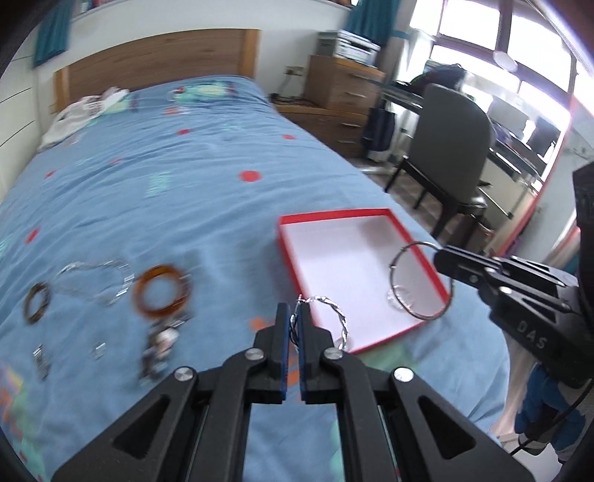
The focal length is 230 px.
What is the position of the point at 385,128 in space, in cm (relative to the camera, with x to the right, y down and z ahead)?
(68.3, -90.7, 142.7)

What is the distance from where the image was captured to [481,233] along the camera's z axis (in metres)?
1.022

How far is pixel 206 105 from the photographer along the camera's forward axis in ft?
2.977

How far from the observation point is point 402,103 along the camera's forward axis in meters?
1.067

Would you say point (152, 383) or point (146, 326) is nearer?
point (152, 383)

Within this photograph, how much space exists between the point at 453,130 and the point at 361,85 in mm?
1026

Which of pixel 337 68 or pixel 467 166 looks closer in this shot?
pixel 467 166

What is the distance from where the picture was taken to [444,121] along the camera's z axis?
0.693 meters

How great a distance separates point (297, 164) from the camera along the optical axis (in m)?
0.537

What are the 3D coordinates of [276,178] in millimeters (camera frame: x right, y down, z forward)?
(-39, -153, 472)

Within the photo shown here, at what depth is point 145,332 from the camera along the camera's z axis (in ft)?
0.696

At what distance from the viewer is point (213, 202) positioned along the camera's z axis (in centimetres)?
38.6

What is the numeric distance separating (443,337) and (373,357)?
0.411ft

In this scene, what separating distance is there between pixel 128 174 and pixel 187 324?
42.6cm

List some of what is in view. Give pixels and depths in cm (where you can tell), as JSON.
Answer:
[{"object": "red box", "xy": [297, 252]}, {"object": "twisted silver bangle", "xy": [334, 315]}, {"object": "amber bangle", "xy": [161, 291]}, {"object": "silver chain", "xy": [100, 276]}, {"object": "blue patterned cover", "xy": [167, 185], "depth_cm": 40.9}, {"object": "dark bangle", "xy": [36, 302]}]

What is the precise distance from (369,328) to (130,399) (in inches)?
11.90

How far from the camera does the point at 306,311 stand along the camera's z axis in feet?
0.354

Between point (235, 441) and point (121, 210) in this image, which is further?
point (121, 210)
